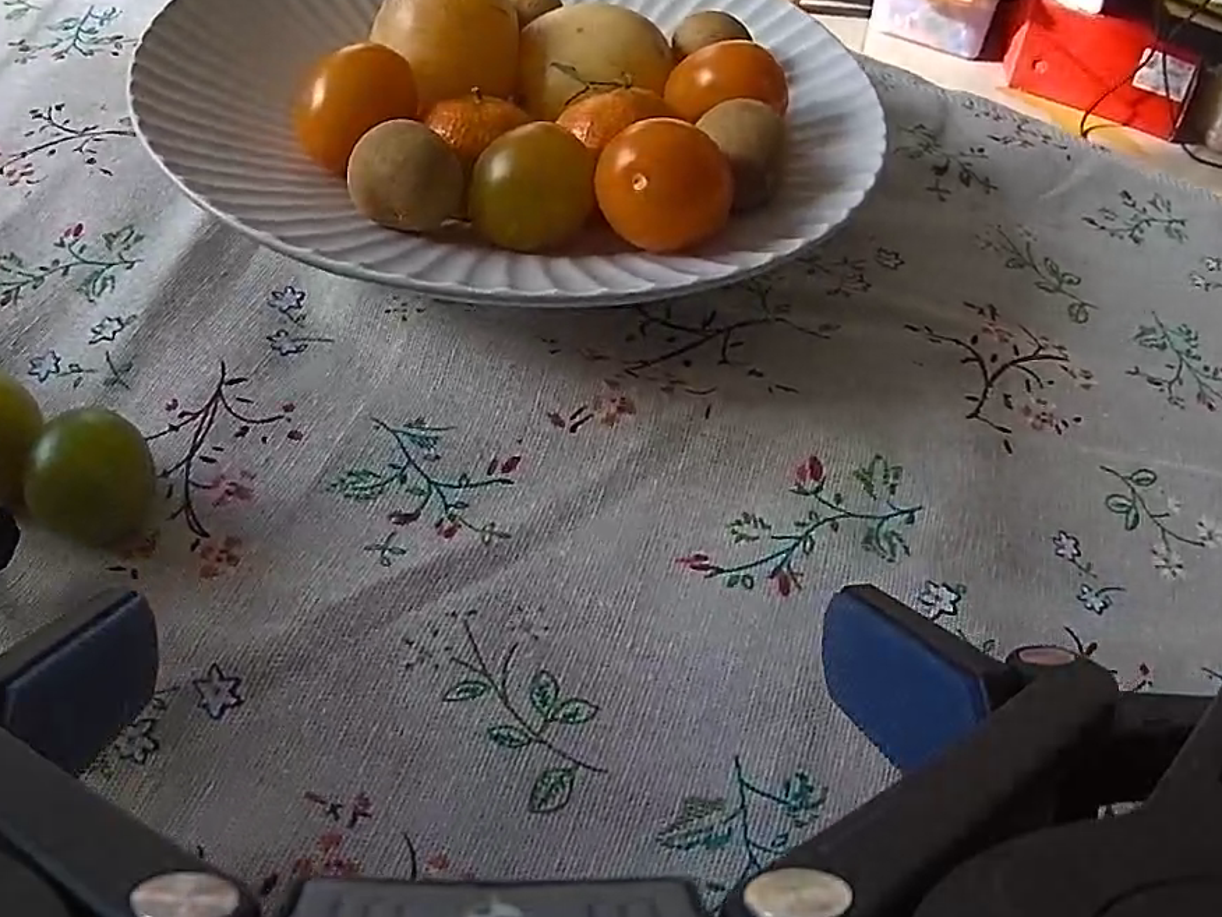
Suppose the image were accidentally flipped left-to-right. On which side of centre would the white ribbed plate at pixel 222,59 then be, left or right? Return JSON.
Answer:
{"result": "right"}
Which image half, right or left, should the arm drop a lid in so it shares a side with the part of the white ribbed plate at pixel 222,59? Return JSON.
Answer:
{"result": "left"}
